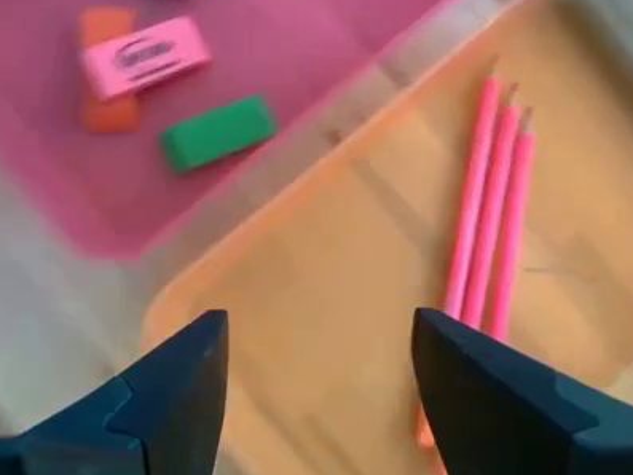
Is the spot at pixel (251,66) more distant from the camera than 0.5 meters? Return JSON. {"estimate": false}
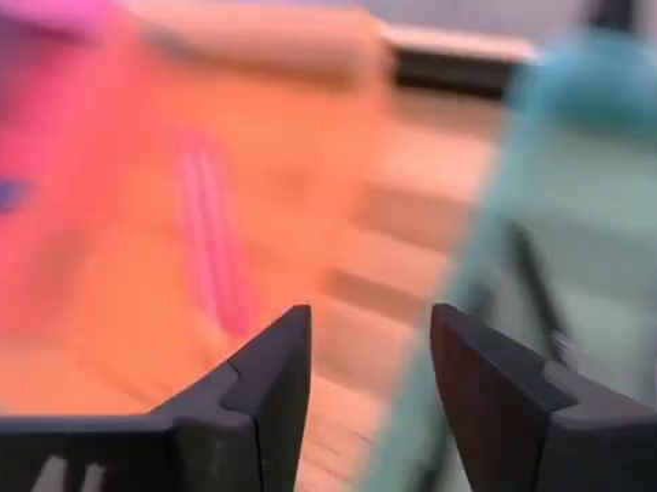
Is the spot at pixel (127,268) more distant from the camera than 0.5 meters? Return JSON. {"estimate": false}
